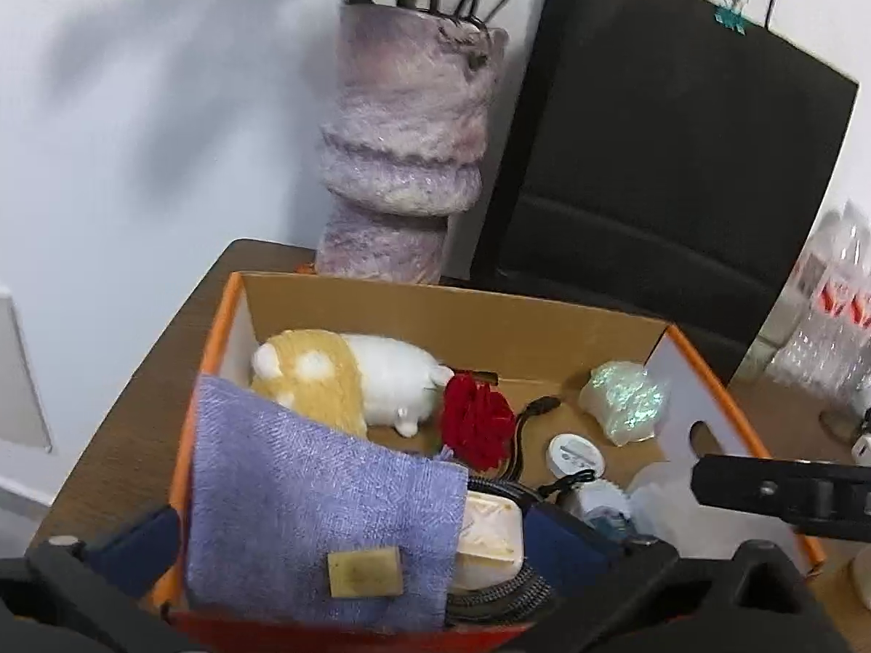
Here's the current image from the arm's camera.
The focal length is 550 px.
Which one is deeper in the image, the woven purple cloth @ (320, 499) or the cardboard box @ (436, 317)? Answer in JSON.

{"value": "cardboard box"}

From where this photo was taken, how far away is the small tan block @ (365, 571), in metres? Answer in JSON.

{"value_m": 0.21}

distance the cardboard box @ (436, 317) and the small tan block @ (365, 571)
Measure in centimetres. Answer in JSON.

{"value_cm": 19}

